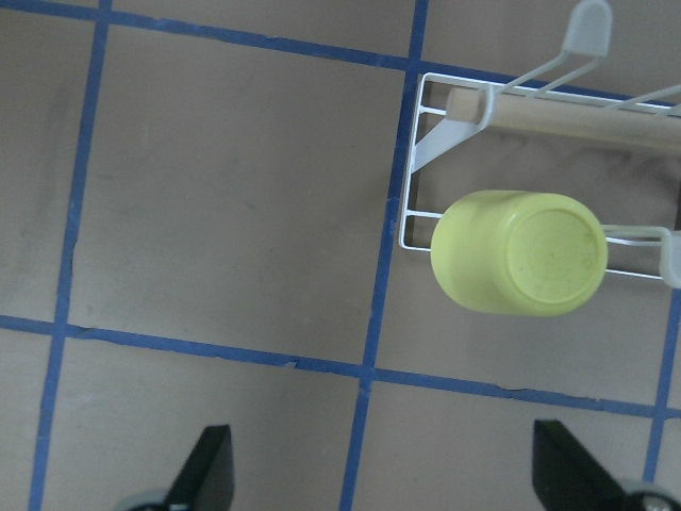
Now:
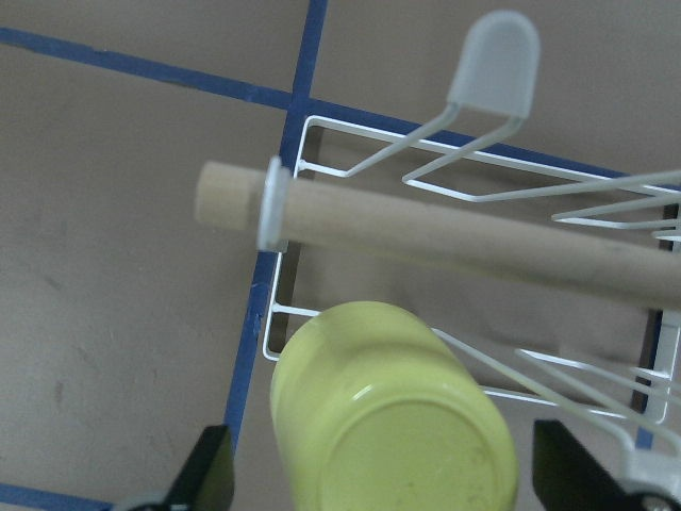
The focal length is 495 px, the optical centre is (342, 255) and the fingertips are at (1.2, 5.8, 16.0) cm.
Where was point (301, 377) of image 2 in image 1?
[473, 220]
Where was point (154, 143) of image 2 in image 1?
[313, 101]
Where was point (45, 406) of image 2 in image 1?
[251, 290]
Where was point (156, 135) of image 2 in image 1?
[314, 95]
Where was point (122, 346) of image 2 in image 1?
[300, 247]
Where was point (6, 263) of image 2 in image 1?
[217, 195]
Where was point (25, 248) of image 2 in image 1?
[229, 183]
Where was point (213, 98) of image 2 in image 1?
[352, 66]
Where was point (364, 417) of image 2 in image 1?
[523, 222]
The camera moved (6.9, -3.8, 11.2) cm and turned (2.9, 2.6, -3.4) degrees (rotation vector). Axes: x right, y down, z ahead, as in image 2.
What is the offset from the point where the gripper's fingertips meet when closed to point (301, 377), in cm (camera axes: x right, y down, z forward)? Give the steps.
Same point in image 1: (473, 220)
Lens distortion: small
With the camera's turn undone = (473, 220) rotated by (-2.9, -2.6, 3.4) degrees = (450, 252)
Shift in x = 450 - 301 = 149 px
Pixels from centre = 450 - 342 = 108 px
Depth = (focal length * move right - pixels from centre * move ahead) / shift = (495 * 6.9 - 108 * 11.2) / 149 = (3415.5 - 1209.6) / 149 = 2205.9 / 149 = 14.8 cm
Right of the camera = (x - centre x) * depth / focal length = (301 - 342) * 14.8 / 495 = -1.2 cm
Down from the camera = (y - centre y) * depth / focal length = (377 - 255) * 14.8 / 495 = 3.6 cm
From the fingertips = (right, down, depth) - fingertips = (-1.2, 3.6, 14.8) - (1.2, 5.8, 16.0) = (-2.4, -2.2, -1.2) cm
If I closed now, would that point be between the fingertips? no
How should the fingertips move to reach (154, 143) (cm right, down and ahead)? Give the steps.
Same point in image 1: (313, 101)
Lens distortion: small
With the camera's turn undone = (313, 101) rotated by (-2.9, -2.6, 3.4) degrees = (299, 126)
Shift in x = 299 - 154 = 145 px
Pixels from centre = 299 - 342 = -43 px
Depth = (focal length * move right - pixels from centre * move ahead) / shift = (495 * 6.9 - (-43) * 11.2) / 145 = (3415.5 - (-481.6)) / 145 = 3897.1 / 145 = 26.9 cm
Right of the camera = (x - centre x) * depth / focal length = (154 - 342) * 26.9 / 495 = -10.2 cm
Down from the camera = (y - centre y) * depth / focal length = (143 - 255) * 26.9 / 495 = -6.1 cm
From the fingertips = (right, down, depth) - fingertips = (-10.2, -6.1, 26.9) - (1.2, 5.8, 16.0) = (-11.4, -11.9, 10.9) cm
If I closed now, would that point be between the fingertips? no
